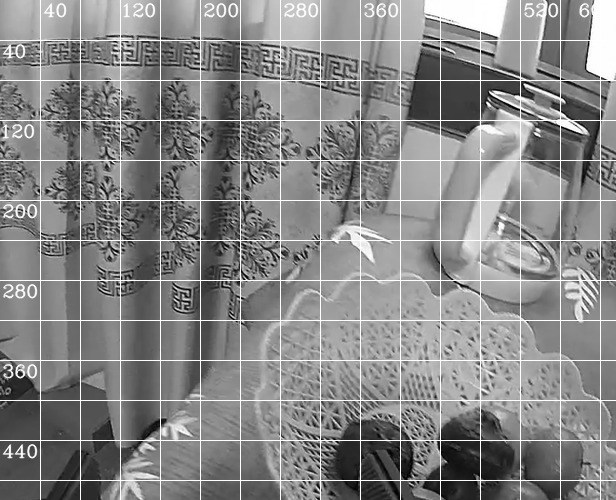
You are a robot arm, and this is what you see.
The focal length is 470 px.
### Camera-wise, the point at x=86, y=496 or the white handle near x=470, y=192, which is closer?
the point at x=86, y=496

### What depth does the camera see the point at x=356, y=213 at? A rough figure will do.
698 mm

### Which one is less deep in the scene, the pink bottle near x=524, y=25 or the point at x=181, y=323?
the pink bottle near x=524, y=25

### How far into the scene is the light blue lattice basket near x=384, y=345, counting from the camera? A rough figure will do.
283 mm

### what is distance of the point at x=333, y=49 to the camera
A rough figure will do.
591 mm

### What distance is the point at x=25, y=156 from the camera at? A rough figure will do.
879 mm

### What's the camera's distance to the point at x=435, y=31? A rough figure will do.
705 mm

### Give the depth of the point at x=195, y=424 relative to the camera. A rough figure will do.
230 mm

